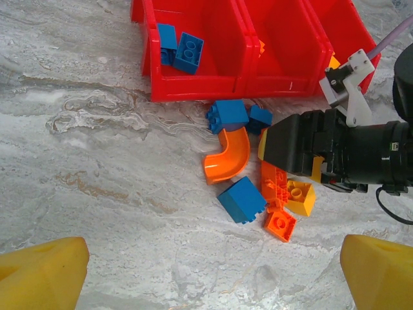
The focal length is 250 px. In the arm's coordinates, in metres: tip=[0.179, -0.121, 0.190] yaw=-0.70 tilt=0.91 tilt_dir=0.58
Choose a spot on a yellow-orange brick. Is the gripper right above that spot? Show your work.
Yellow-orange brick: at (300, 197)
Spot straight below the gripper: (149, 260)
Gap right in the image ≈ 0.171 m
Gap up in the image ≈ 0.073 m
Image right, in the arm's axes = (cos(yaw), sin(yaw)) = (cos(-0.70), sin(-0.70)) = (0.765, -0.644)
Image up, in the arm's axes = (-sin(yaw), cos(yaw)) = (0.644, 0.765)
Move = gap right × image right + gap up × image up = 0.171 × (0.765, -0.644) + 0.073 × (0.644, 0.765) = (0.178, -0.054) m
Target = tip + move = (0.179, -0.121) + (0.178, -0.054) = (0.357, -0.175) m
Distance to move = √(0.178² + (-0.054)²) = 0.186 m
Lined up (within 0.02 m)? 0.186 ≥ 0.02, so no
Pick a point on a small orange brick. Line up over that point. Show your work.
Small orange brick: at (280, 224)
Spot straight below the gripper: (149, 260)
Gap right in the image ≈ 0.150 m
Gap up in the image ≈ 0.042 m
Image right, in the arm's axes = (cos(yaw), sin(yaw)) = (cos(-0.70), sin(-0.70)) = (0.765, -0.644)
Image up, in the arm's axes = (-sin(yaw), cos(yaw)) = (0.644, 0.765)
Move = gap right × image right + gap up × image up = 0.150 × (0.765, -0.644) + 0.042 × (0.644, 0.765) = (0.142, -0.064) m
Target = tip + move = (0.179, -0.121) + (0.142, -0.064) = (0.321, -0.185) m
Distance to move = √(0.142² + (-0.064)²) = 0.156 m
Lined up already (within 0.02 m)? 0.156 ≥ 0.02, so no
